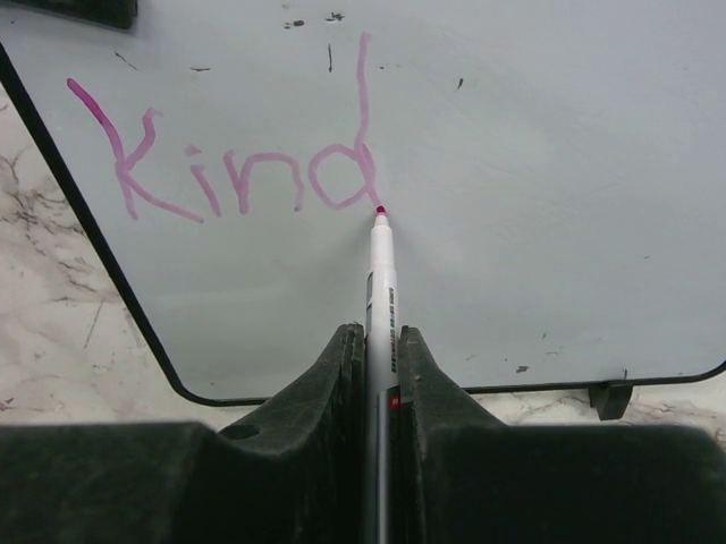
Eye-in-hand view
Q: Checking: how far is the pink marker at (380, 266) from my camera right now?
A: 0.162 m.
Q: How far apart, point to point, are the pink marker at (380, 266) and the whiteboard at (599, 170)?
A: 0.089 m.
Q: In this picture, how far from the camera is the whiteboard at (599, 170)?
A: 0.174 m.
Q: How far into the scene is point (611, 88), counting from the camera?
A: 0.154 m.
